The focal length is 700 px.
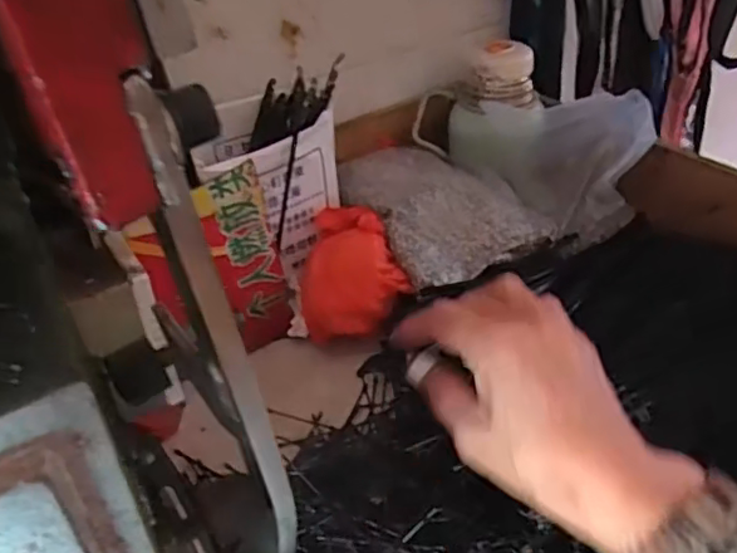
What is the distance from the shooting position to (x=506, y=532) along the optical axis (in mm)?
379

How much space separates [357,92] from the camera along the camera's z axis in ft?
2.188

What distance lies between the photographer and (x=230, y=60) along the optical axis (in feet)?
1.835

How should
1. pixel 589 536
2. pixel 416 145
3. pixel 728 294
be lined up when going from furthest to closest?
pixel 416 145 → pixel 728 294 → pixel 589 536

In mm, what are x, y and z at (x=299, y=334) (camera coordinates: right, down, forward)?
(-56, 47, 562)

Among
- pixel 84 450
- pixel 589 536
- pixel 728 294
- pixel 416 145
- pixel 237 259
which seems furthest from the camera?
pixel 416 145

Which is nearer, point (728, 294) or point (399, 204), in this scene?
point (728, 294)

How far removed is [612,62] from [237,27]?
1.299 feet

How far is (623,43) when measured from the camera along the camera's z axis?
72.2cm

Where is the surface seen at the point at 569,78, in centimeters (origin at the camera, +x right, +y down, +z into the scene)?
(20.4, -20.1, 71.2)

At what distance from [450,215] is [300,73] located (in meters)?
0.171

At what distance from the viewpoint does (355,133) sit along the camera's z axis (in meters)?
0.661

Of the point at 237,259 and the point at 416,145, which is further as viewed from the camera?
the point at 416,145

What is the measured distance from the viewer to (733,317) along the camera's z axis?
1.370 ft

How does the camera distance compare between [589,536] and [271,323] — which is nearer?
[589,536]

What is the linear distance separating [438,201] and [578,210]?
11.3cm

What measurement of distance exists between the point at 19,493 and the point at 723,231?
0.521 m

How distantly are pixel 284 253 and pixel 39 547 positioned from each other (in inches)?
16.53

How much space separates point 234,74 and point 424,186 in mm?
180

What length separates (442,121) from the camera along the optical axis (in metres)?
0.647

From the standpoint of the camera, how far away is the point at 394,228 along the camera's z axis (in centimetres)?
54.0

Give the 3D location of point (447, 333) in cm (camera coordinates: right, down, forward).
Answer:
(3.8, 2.7, 33.4)

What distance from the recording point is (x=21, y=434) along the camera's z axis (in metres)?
0.147
